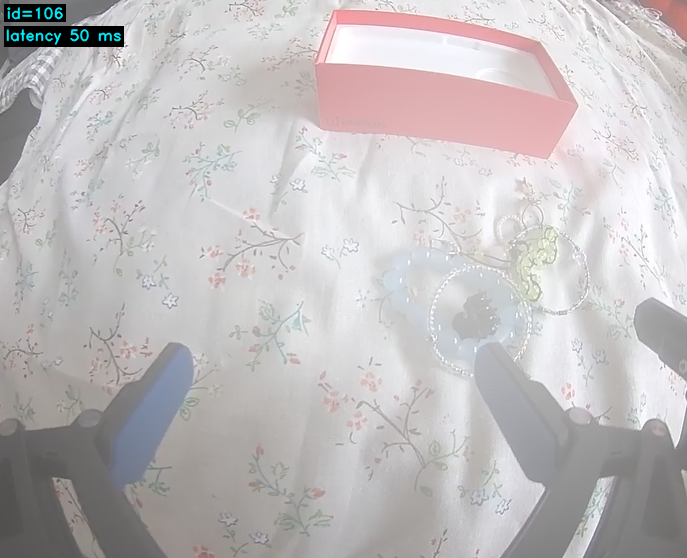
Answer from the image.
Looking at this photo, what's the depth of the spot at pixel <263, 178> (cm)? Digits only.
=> 20.1
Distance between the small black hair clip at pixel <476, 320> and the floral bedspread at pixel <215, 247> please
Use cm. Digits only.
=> 15.0
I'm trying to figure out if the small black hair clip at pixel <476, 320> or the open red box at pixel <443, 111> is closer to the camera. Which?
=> small black hair clip
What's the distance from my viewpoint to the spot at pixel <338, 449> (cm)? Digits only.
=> 14.2
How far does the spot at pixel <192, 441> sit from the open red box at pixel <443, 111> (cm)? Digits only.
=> 23.8
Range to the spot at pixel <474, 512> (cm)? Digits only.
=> 12.3
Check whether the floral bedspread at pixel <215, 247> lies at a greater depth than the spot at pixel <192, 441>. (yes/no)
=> yes
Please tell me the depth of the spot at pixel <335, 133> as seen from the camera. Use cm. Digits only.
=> 21.9
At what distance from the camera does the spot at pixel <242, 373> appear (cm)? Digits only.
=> 15.6
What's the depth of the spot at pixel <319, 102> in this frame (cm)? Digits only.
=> 19.6
